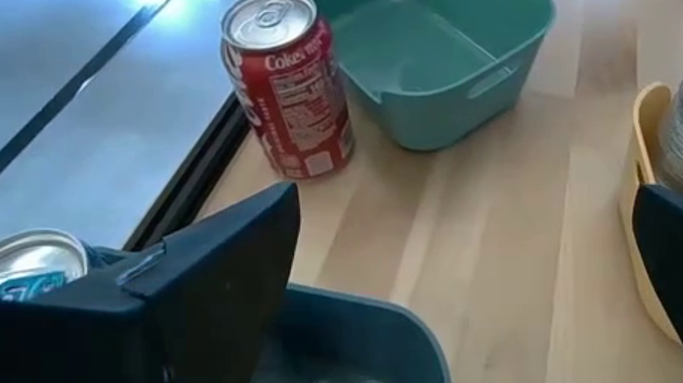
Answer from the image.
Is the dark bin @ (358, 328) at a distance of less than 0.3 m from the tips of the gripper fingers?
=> yes
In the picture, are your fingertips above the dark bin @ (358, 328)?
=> yes
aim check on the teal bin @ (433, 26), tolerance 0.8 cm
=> no
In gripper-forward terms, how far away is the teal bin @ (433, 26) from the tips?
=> 35.6 cm
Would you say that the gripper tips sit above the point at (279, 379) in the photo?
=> yes
